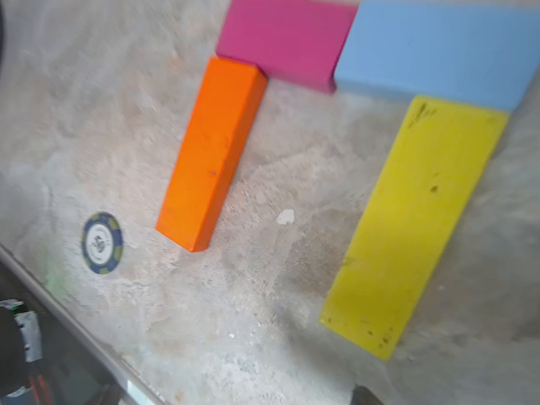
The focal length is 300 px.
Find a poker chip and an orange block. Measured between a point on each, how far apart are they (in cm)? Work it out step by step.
Poker chip: pixel (101, 243), depth ≈ 20.6 cm
Orange block: pixel (211, 152), depth ≈ 14.8 cm
Difference in the image plane ≈ 9.2 cm
Depth difference = 20.6 - 14.8 = 5.8 cm
Straight-line distance = sqrt(difference in the image plane^2 + depth difference^2) = sqrt(9.2^2 + 5.8^2) = 10.9 cm
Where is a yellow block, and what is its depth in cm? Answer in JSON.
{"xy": [410, 224], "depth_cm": 10.8}
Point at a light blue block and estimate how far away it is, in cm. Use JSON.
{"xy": [438, 46], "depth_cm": 10.3}
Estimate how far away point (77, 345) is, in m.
0.21
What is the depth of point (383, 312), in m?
0.11
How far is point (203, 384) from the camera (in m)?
0.17
